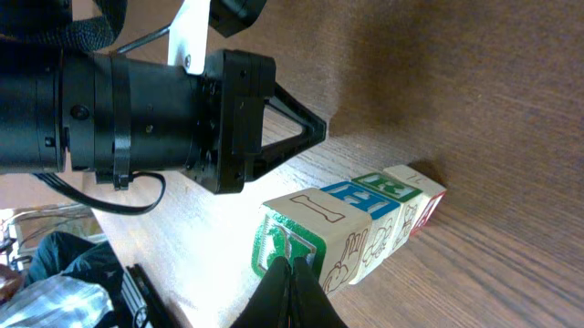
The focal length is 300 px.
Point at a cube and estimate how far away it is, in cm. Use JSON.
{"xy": [313, 228], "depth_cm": 9.8}
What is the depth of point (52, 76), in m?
0.115
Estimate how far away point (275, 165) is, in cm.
18.8
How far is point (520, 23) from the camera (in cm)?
14.9
